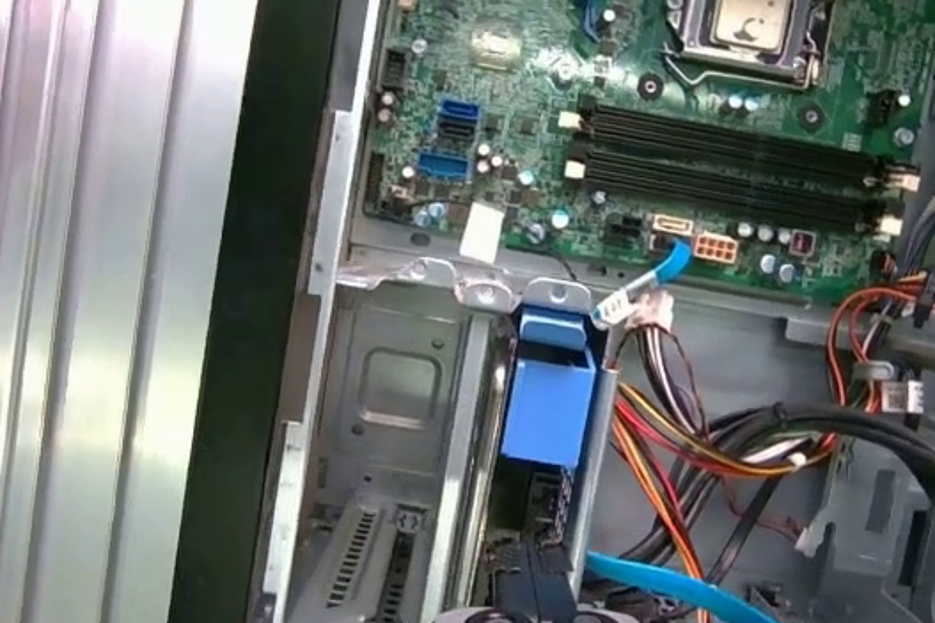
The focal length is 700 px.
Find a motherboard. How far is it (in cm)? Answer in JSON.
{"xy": [637, 59], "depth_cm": 32.1}
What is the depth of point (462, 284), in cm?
18.5
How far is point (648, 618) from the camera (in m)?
0.285
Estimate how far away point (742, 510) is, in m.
0.346
